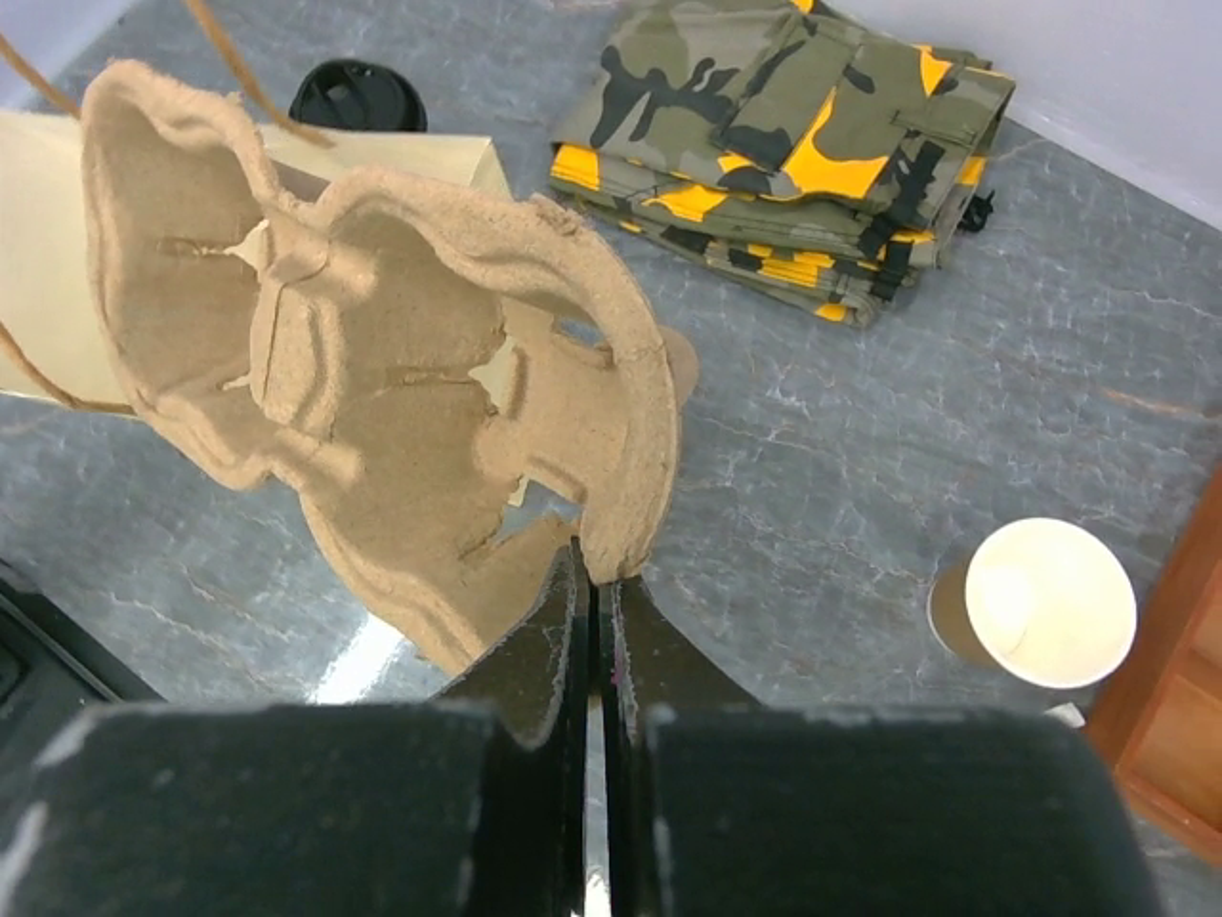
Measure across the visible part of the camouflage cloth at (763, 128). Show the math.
Real size: about 28.3 cm
Opposite edges: (599, 59), (962, 212)
Apparent size = sqrt((962 - 599)^2 + (212 - 59)^2) = 394 px
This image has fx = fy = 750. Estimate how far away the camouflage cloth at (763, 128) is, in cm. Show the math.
Distance = focal length * real size / apparent size = 750 * 28.3 / 394 = 53.9 cm
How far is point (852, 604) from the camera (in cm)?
48.4
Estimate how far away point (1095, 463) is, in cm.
50.6
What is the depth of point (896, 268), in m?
0.497
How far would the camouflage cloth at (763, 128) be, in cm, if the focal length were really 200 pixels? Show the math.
Distance = focal length * real size / apparent size = 200 * 28.3 / 394 = 14.4 cm
